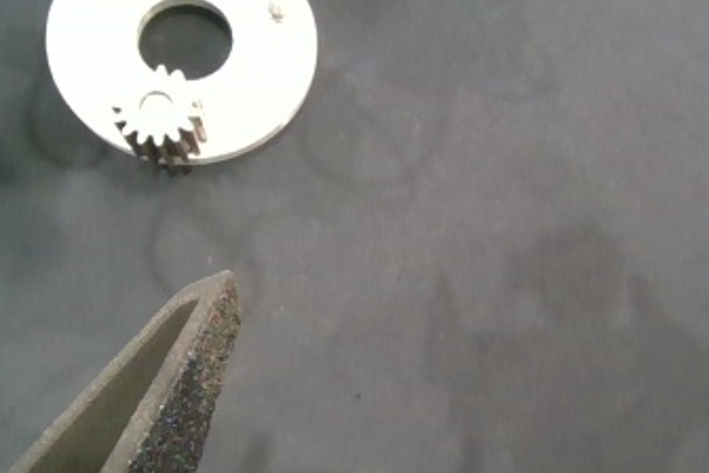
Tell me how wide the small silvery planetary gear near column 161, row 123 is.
0.042 metres
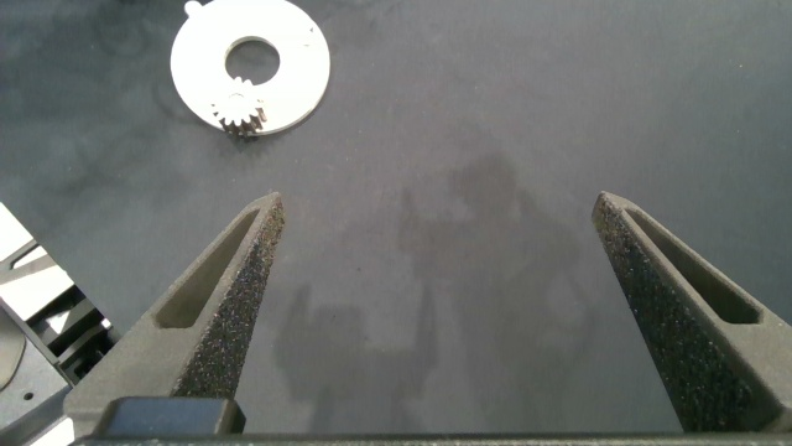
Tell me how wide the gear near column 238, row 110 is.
0.036 metres
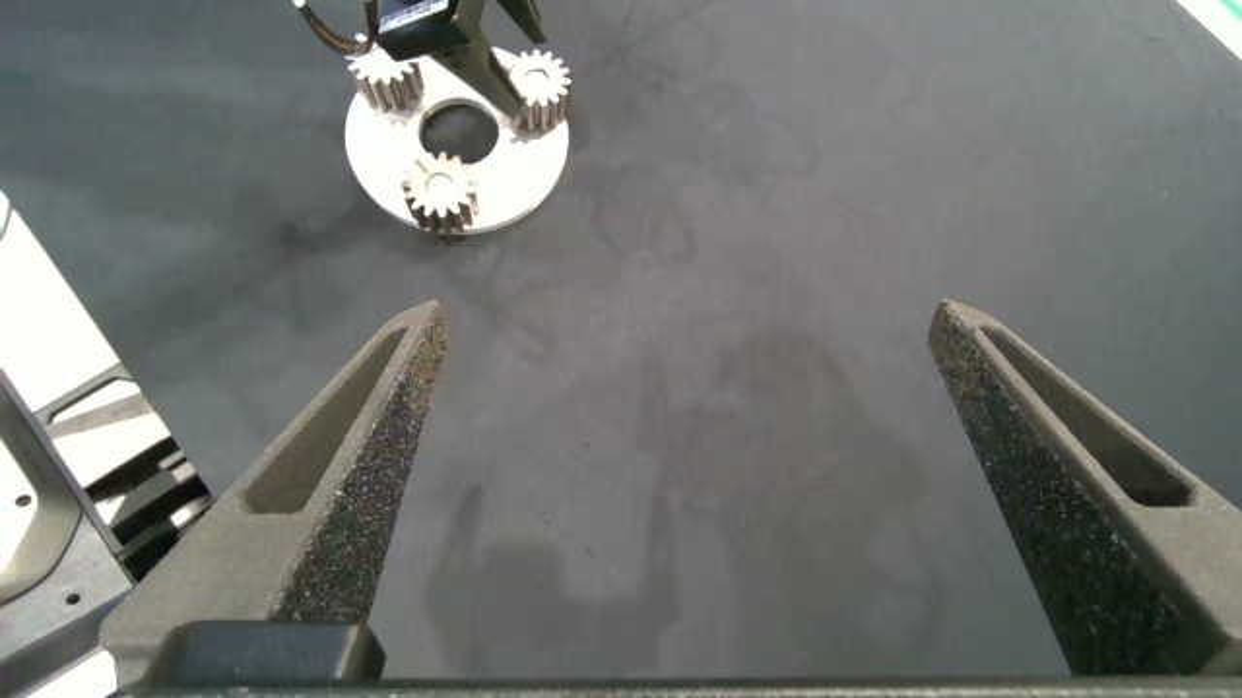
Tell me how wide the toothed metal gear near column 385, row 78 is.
0.038 metres
